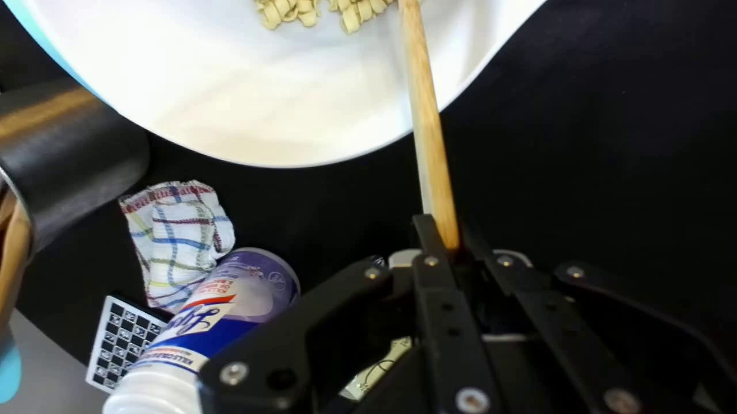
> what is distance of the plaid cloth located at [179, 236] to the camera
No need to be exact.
20 in
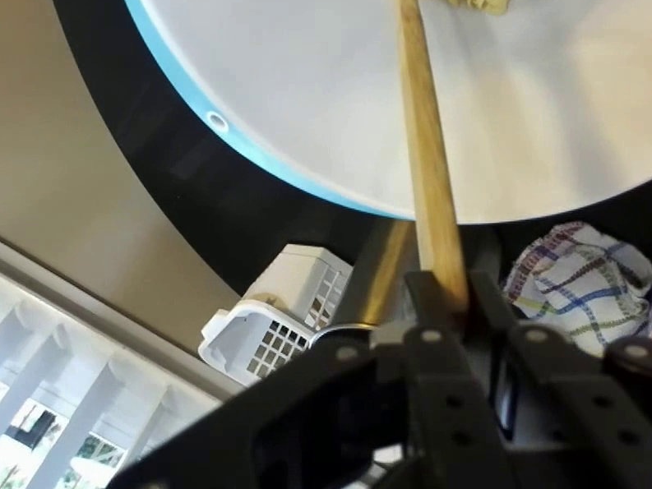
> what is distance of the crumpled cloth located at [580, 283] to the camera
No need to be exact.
21 in
